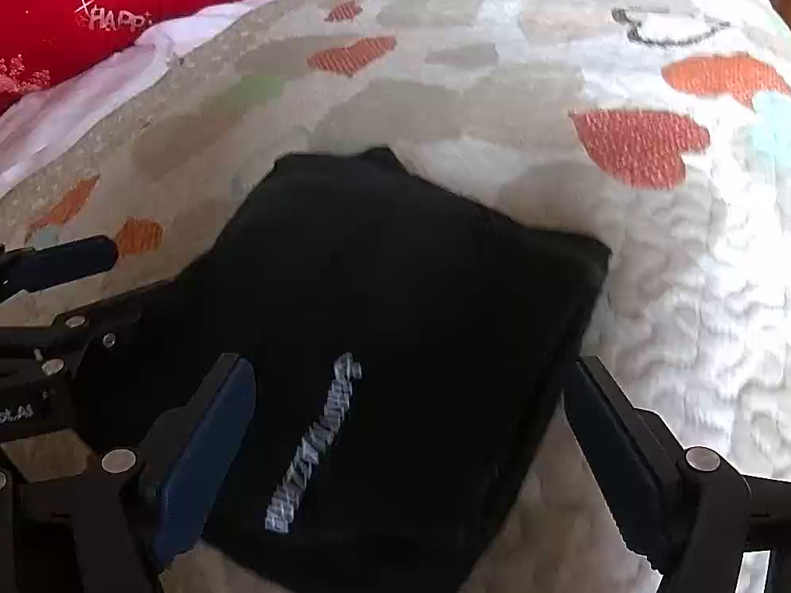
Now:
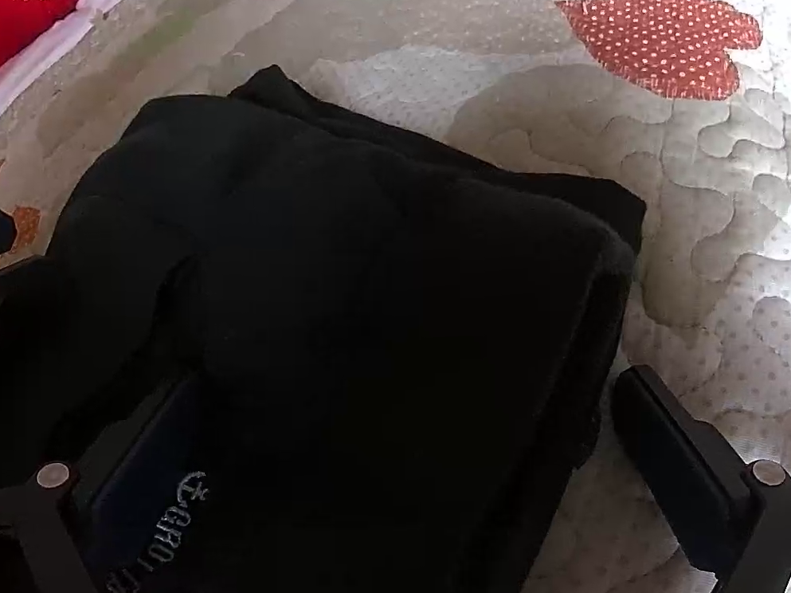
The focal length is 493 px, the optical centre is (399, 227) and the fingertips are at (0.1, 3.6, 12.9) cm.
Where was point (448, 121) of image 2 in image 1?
[494, 194]
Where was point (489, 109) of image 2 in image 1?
[520, 188]
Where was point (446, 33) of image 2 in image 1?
[491, 130]
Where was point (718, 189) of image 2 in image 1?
[659, 244]
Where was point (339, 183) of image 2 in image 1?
[440, 226]
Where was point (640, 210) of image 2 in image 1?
[608, 254]
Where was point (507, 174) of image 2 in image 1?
[530, 227]
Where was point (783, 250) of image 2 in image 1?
[695, 281]
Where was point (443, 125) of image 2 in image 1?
[491, 197]
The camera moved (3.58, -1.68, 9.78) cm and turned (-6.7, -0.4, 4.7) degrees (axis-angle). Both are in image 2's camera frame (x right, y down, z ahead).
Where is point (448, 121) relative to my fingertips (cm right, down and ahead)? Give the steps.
Same point in image 1: (494, 194)
Lens distortion: small
Corrected for the turn = (494, 194) rotated by (6.7, 0.4, -4.7) degrees = (494, 127)
Parallax in x = 494 - 448 = 46 px
Pixels from centre = 494 - 399 = 95 px
Depth = (focal length * move right - pixels from centre * move ahead) / parallax = (493 * 3.58 - 95 * 9.78) / 46 = (1764.94 - 929.1) / 46 = 835.84 / 46 = 18.2 cm
Right of the camera = (x - centre x) * depth / focal length = (448 - 399) * 18.2 / 493 = 1.8 cm
Down from the camera = (y - centre y) * depth / focal length = (121 - 227) * 18.2 / 493 = -3.9 cm
From the fingertips = (right, down, depth) - fingertips = (1.8, -3.9, 18.2) - (0.1, 3.6, 12.9) = (1.7, -7.5, 5.3) cm
Between the fingers? no
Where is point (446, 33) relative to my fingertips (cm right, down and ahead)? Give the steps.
Same point in image 1: (491, 130)
Lens distortion: small
Corrected for the turn = (491, 130) rotated by (6.7, 0.4, -4.7) degrees = (487, 61)
Parallax in x = 487 - 446 = 41 px
Pixels from centre = 487 - 399 = 88 px
Depth = (focal length * move right - pixels from centre * move ahead) / parallax = (493 * 3.58 - 88 * 9.78) / 41 = (1764.94 - 860.64) / 41 = 904.3 / 41 = 22.1 cm
Right of the camera: about 2.2 cm
Down from the camera: about -9.3 cm
From the fingertips = (right, down, depth) - fingertips = (2.2, -9.3, 22.1) - (0.1, 3.6, 12.9) = (2.1, -12.9, 9.2) cm
Between the fingers? no
